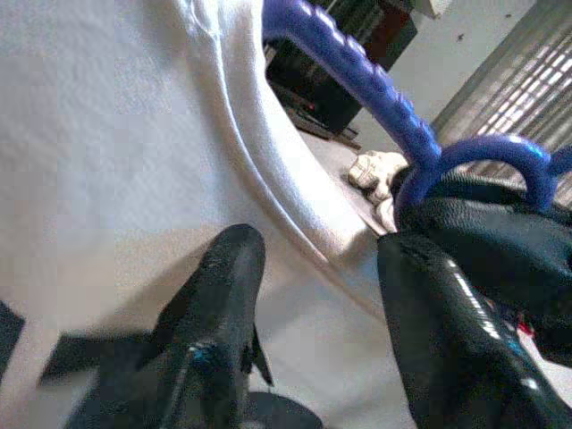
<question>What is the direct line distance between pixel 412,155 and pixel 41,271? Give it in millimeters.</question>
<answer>Approx. 107 mm</answer>
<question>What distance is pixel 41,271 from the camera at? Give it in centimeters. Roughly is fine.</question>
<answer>Approx. 10 cm</answer>
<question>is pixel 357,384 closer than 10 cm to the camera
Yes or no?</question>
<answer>No</answer>
